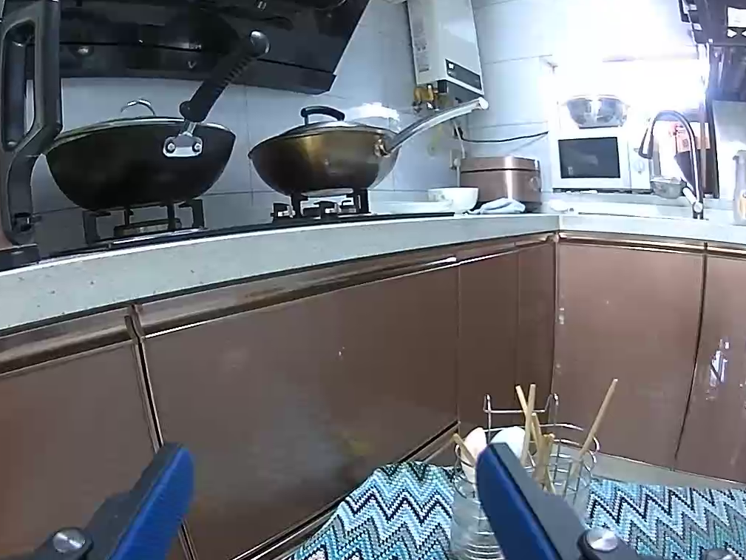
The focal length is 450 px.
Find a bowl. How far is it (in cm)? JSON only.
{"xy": [463, 199], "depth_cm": 144.1}
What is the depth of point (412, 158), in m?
1.579
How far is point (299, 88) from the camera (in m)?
1.131
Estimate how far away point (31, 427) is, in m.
0.315
